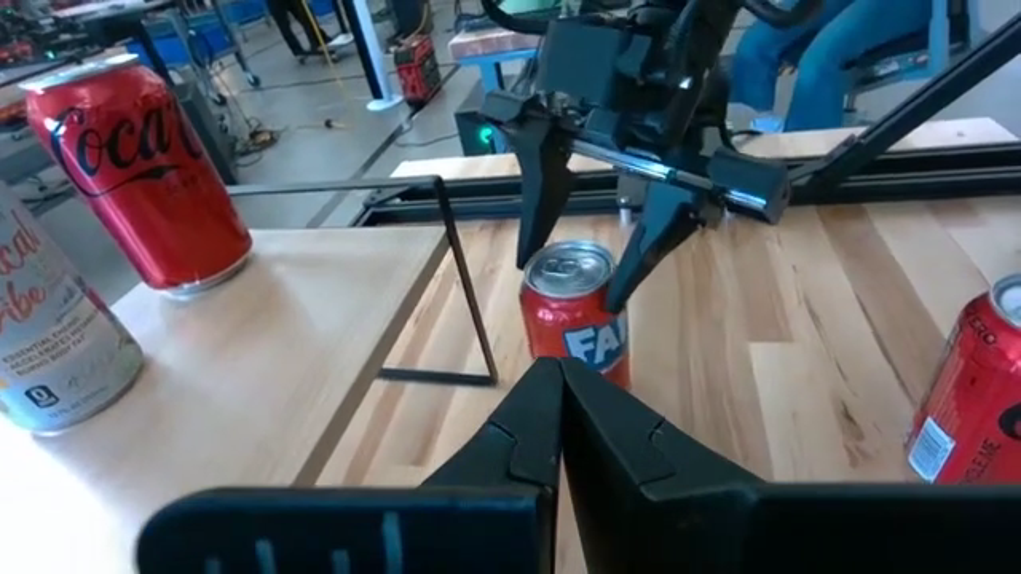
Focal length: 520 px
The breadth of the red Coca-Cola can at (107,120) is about 0.065 metres.
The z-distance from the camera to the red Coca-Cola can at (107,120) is 0.249 metres.
